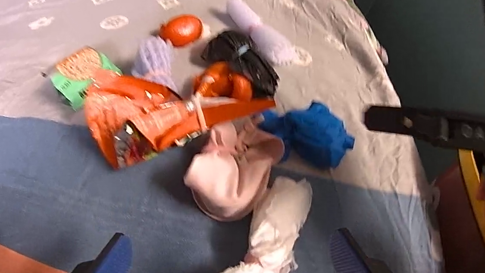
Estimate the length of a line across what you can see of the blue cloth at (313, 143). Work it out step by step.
Physical size ≈ 6.8 cm
Edge pixels: (290, 110), (331, 168)
Size in the image = √((331 - 290)² + (168 - 110)²) = 71 px
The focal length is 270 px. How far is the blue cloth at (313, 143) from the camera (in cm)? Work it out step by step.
Depth = focal length · physical size / size in the image = 270 · 6.8 / 71 = 25.9 cm
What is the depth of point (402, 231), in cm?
22.3
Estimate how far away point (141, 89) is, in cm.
19.0
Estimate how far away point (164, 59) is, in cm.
24.6
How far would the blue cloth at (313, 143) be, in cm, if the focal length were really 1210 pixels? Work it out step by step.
Depth = focal length · physical size / size in the image = 1210 · 6.8 / 71 = 115.9 cm
